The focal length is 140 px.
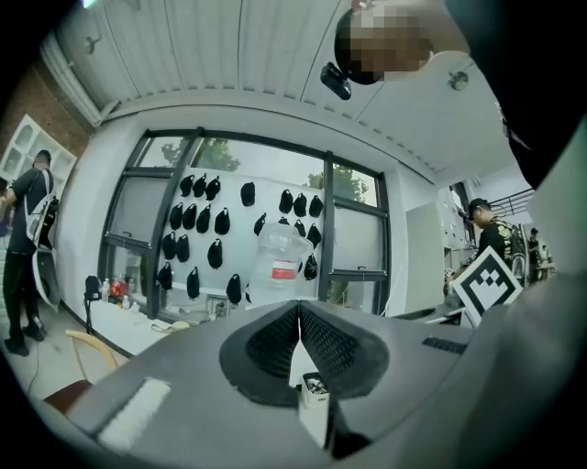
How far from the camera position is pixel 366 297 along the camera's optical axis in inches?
61.71

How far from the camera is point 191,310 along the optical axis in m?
1.05

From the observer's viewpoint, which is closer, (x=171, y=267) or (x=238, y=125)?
(x=171, y=267)

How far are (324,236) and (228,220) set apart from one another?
0.96 metres

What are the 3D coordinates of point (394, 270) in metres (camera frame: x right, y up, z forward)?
(1.210, -0.461, 1.459)

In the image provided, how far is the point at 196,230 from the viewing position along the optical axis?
117.7 centimetres

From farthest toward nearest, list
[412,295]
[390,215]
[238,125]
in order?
[390,215]
[238,125]
[412,295]

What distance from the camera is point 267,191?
1.41m

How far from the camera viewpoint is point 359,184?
1774 millimetres

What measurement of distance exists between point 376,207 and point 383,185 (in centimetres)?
44.6

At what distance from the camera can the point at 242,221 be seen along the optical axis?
4.269 feet

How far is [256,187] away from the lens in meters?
1.39

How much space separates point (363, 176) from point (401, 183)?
54.1 centimetres

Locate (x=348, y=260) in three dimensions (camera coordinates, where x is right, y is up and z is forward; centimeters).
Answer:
(57.2, -30.3, 145.7)

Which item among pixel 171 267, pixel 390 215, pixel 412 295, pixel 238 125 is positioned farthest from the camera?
pixel 390 215

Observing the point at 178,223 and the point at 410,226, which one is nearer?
the point at 178,223

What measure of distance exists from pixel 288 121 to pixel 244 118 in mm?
498

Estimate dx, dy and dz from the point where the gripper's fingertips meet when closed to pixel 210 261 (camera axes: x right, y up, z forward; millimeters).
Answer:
(-776, -201, 1006)

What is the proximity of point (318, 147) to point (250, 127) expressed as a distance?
2.854 feet

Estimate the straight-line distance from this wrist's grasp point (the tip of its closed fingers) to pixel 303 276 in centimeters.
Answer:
129.9

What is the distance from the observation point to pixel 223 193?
4.244 ft

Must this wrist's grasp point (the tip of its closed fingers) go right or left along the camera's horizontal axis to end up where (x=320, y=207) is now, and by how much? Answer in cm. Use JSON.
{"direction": "right", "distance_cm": 25.8}

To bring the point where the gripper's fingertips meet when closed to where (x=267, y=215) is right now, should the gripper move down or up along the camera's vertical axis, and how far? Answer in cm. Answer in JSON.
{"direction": "up", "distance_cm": 23.0}

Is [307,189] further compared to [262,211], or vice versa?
[307,189]

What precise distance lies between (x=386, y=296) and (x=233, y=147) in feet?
8.64

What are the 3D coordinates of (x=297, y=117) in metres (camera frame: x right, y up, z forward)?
(0.017, 1.273, 1.260)

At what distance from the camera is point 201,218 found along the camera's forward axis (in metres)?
1.17
